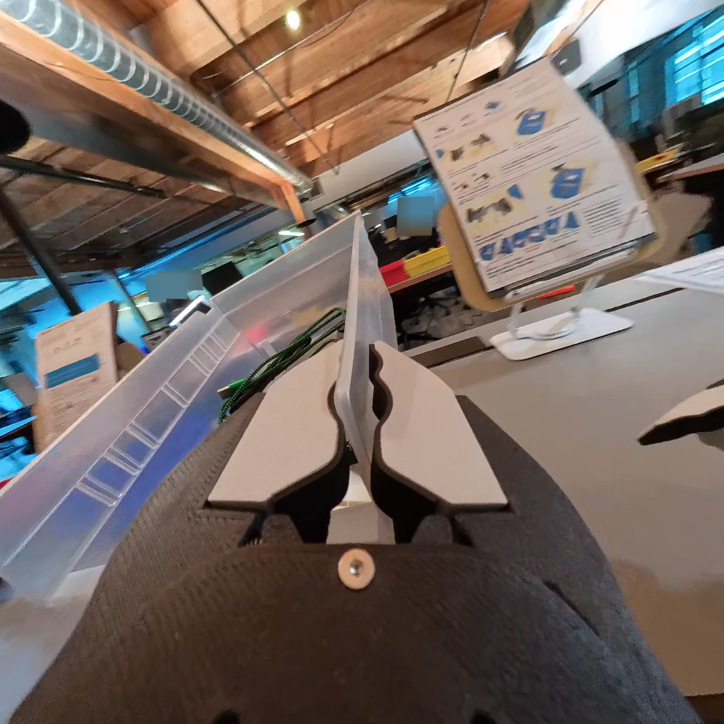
- From this vantage point, how far off is pixel (8, 362) (centimeters)?
- 477.7 centimetres.
- Distance from camera: which is greater, pixel (117, 419) or pixel (538, 177)?
- Pixel (538, 177).
- Which is closer: pixel (660, 359), pixel (307, 451)?
- Pixel (307, 451).
